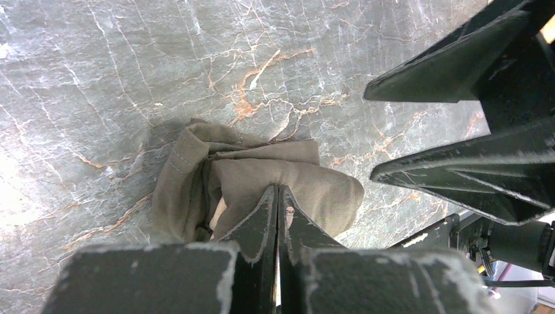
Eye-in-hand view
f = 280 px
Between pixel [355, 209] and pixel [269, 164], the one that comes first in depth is pixel [269, 164].
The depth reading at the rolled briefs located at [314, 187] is 16.2 cm.
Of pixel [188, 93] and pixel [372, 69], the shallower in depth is pixel [188, 93].
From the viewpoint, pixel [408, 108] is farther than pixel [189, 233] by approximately 12.2 cm.
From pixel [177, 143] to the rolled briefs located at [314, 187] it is 7.8 cm.
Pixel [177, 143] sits 13.9 cm from the camera.
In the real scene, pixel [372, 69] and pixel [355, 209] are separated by 12.5 cm, point to point.
